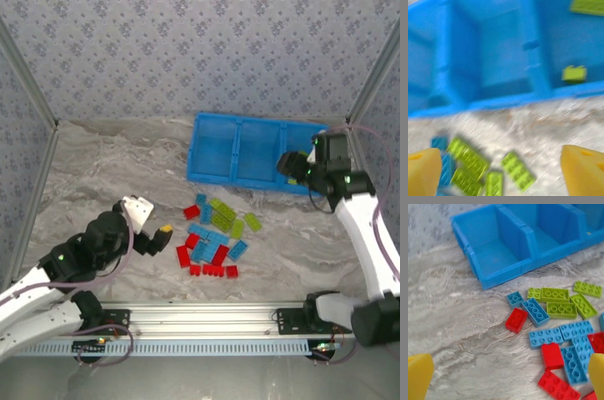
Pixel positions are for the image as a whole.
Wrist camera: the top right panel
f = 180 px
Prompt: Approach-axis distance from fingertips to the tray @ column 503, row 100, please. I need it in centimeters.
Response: 19.5 centimeters.

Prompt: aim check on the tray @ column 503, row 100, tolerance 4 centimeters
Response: No.

